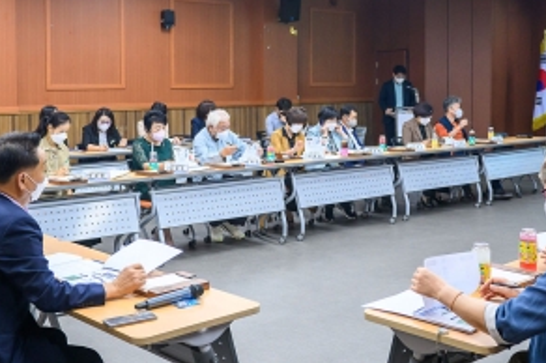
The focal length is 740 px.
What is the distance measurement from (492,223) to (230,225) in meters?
2.85

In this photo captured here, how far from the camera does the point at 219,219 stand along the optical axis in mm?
6755

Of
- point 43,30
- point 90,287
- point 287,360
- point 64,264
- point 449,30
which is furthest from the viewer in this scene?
point 449,30

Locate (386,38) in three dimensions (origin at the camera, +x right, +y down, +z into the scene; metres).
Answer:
(2.16, -2.72, 13.75)

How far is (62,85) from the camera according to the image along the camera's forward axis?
404 inches

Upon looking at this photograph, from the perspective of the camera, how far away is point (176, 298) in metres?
2.71

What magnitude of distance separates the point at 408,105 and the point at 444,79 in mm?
895

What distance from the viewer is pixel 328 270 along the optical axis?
6.06 m

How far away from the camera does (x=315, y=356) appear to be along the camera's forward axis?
4205 millimetres

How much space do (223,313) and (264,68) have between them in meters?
9.74

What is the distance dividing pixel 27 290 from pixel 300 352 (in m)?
2.13

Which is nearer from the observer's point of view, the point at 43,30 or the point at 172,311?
the point at 172,311

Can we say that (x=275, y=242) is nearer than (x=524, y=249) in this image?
No

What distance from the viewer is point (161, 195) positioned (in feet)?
21.2

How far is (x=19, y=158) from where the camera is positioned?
2.56 meters

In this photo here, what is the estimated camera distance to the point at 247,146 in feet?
24.7

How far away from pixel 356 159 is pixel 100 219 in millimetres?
3084

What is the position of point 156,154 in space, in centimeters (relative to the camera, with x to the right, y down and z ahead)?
(-112, -27, 721)

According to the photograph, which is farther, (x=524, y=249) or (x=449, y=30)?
(x=449, y=30)

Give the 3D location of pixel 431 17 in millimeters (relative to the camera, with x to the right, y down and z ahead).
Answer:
(2854, -2950, 12946)

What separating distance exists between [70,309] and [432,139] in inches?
288

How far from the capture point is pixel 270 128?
31.7 ft

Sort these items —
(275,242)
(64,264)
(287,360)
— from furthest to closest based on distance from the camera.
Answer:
(275,242), (287,360), (64,264)
